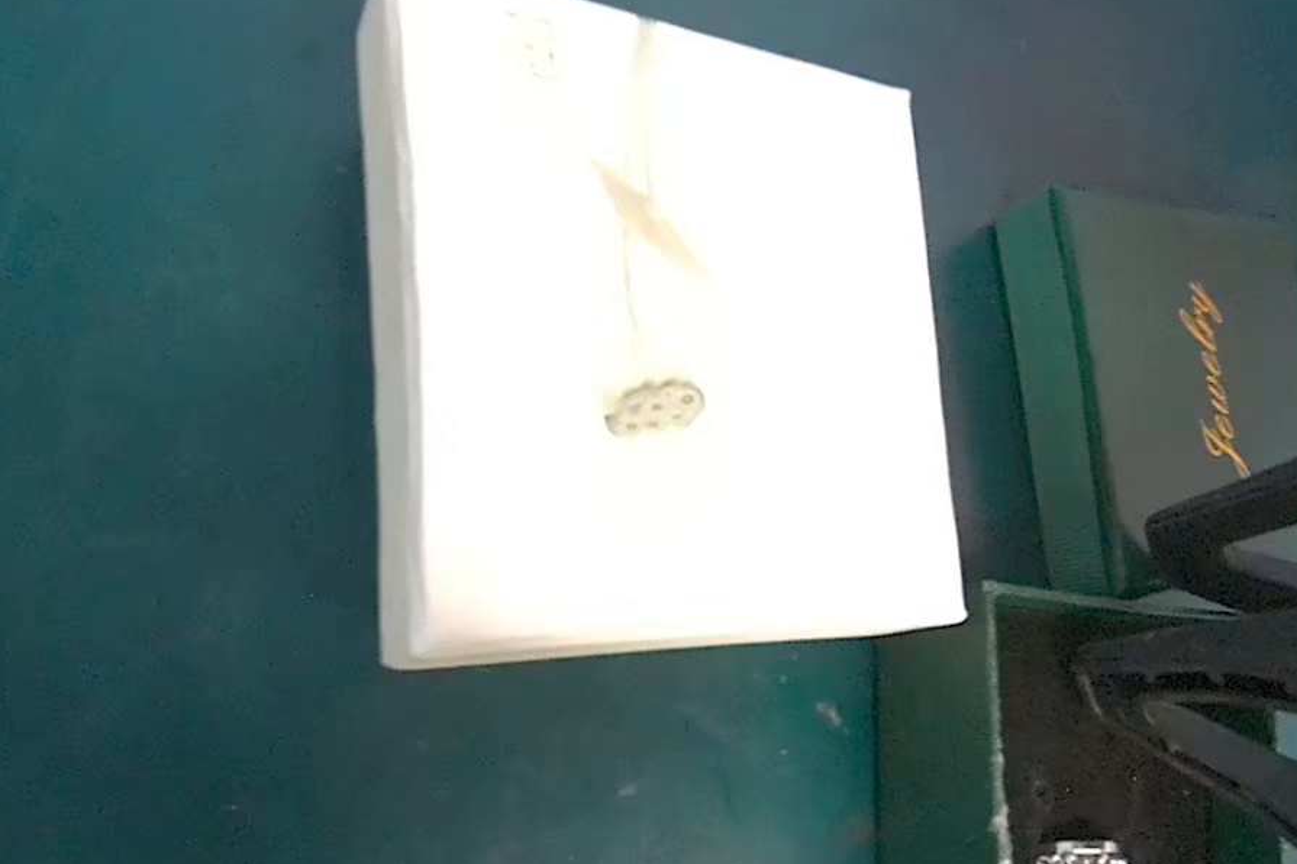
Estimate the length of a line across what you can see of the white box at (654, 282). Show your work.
Real size ≈ 8.5 cm
Endpoints: (642, 21), (673, 646)
Size in pixels = sqrt((673 - 642)^2 + (646 - 21)^2) = 626 px
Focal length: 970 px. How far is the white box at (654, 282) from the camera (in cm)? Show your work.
Distance = focal length * real size / size in pixels = 970 * 8.5 / 626 = 13.2 cm
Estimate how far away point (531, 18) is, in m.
0.134
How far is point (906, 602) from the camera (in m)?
0.152
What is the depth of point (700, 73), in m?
0.146
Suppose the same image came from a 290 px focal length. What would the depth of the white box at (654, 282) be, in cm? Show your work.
Distance = focal length * real size / size in pixels = 290 * 8.5 / 626 = 3.9 cm
